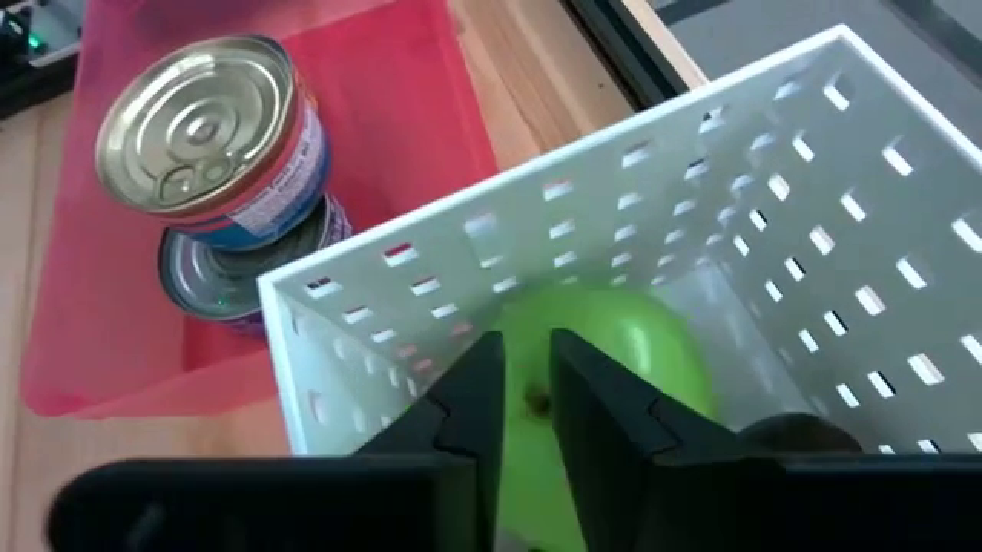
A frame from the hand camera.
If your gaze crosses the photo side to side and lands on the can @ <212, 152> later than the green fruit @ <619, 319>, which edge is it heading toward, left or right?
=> left
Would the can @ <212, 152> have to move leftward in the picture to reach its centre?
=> no
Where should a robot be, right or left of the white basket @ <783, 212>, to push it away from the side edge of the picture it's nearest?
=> right
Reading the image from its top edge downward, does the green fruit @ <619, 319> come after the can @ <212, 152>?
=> yes
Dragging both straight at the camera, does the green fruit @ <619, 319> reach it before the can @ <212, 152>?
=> yes
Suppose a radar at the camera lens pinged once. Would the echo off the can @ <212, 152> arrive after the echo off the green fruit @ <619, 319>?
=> yes
